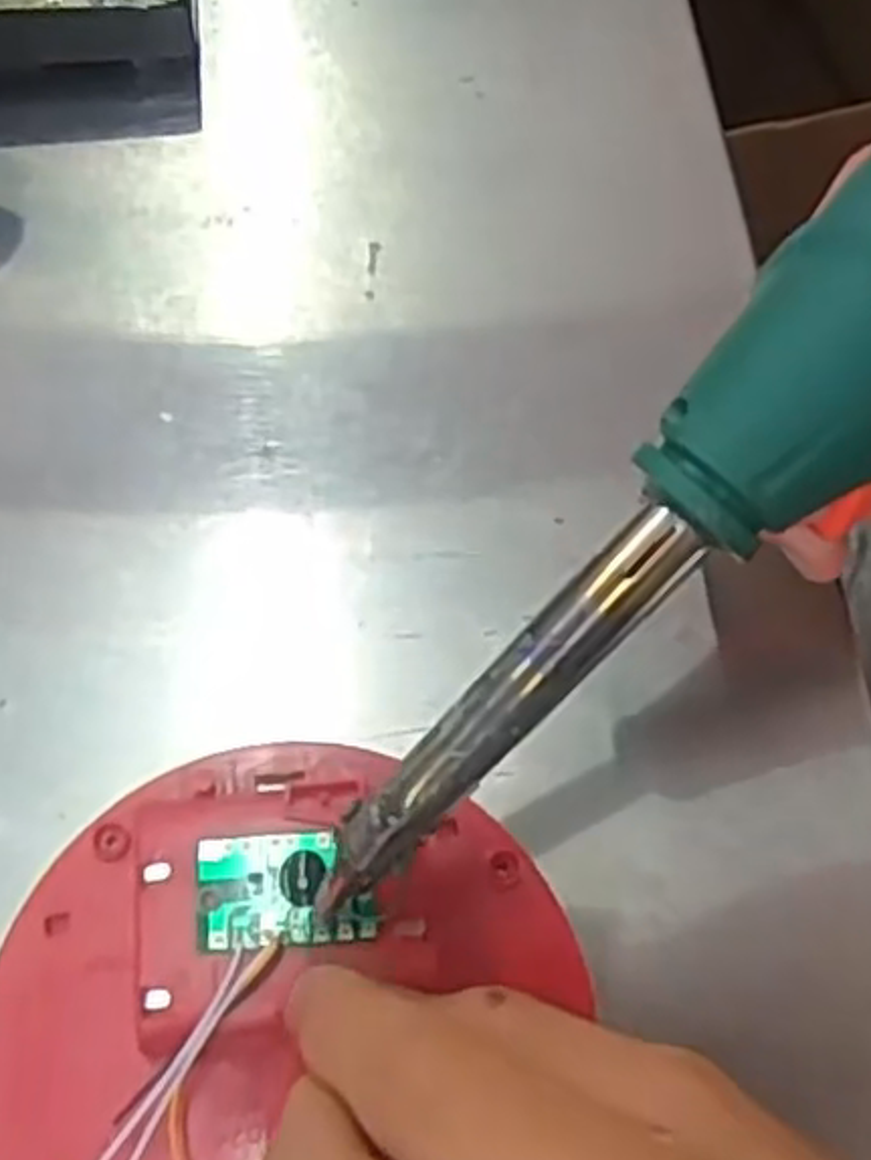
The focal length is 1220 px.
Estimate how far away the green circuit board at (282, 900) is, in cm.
24.2
